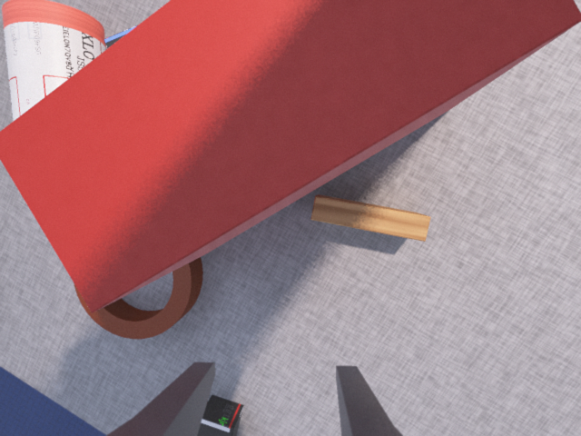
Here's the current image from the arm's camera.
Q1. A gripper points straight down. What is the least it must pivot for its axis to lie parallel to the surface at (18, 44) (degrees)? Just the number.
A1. 85

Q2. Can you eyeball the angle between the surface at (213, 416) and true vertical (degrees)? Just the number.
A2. 1

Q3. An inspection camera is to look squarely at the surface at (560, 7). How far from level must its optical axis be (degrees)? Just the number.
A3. 90

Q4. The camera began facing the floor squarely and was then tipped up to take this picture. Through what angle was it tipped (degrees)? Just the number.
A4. 10

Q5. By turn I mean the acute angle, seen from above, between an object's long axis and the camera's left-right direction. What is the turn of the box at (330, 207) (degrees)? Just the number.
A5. 10

